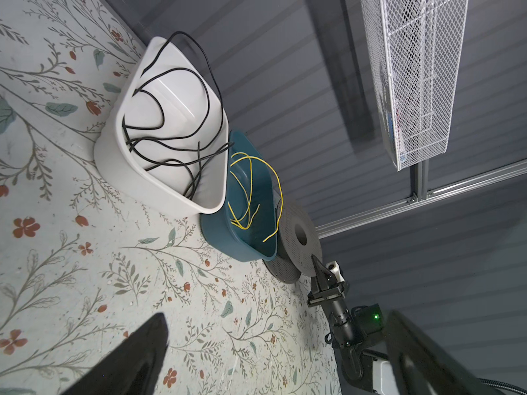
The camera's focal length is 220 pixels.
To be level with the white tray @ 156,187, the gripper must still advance 16.1 cm.
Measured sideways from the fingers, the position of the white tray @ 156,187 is 12.8 cm to the left.
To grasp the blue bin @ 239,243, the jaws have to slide left.
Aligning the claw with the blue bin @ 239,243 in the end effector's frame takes 5.3 cm to the left and 12.5 cm down.
